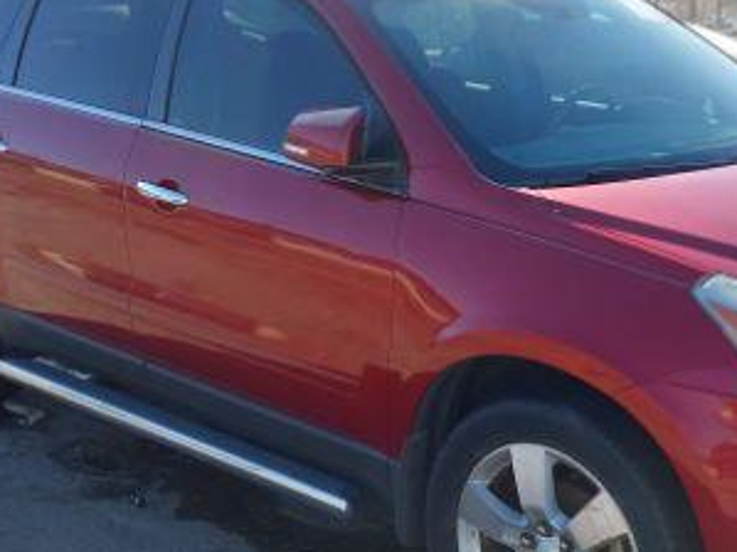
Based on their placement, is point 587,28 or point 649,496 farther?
point 587,28

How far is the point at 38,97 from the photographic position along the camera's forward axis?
4.77 meters

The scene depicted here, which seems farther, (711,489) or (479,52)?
(479,52)

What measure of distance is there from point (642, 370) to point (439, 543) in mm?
881

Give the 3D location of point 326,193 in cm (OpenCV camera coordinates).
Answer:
(-11, -23, 361)

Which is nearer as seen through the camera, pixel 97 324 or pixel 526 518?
pixel 526 518

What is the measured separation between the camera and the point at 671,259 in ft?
9.53

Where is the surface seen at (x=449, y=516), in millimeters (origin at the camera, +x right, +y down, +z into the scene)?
(217, 644, 3370)

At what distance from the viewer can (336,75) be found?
3.75m

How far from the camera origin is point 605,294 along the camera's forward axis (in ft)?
9.69

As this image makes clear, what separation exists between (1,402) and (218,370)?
5.83 feet

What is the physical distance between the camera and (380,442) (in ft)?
11.7

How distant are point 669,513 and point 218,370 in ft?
5.56

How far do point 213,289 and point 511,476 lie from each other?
1200 millimetres

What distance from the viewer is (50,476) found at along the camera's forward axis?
4.85 meters

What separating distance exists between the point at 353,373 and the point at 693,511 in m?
1.11

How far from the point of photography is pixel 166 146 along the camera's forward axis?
4144 millimetres

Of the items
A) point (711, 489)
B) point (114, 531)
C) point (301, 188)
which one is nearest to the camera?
point (711, 489)

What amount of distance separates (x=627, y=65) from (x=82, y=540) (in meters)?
2.40

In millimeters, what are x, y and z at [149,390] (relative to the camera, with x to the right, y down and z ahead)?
(-748, 396, 4426)

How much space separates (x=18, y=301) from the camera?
4949mm

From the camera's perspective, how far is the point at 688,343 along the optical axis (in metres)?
2.80

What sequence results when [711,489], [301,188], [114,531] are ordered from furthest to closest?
[114,531] → [301,188] → [711,489]
